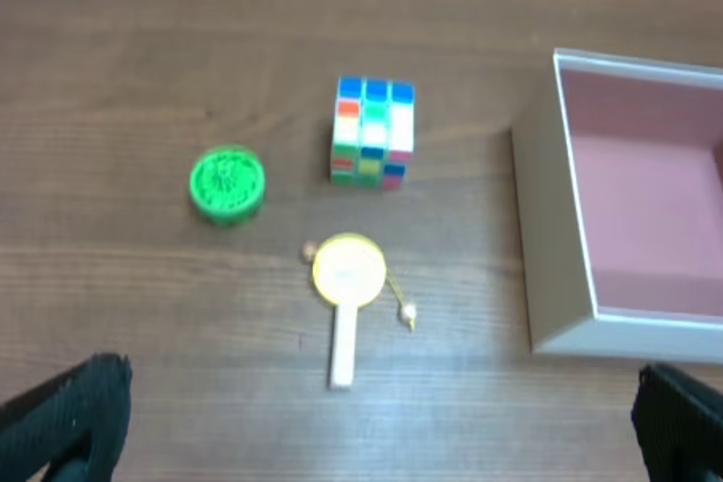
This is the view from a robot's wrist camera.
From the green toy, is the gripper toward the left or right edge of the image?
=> right
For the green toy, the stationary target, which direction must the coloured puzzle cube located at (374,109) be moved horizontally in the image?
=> left
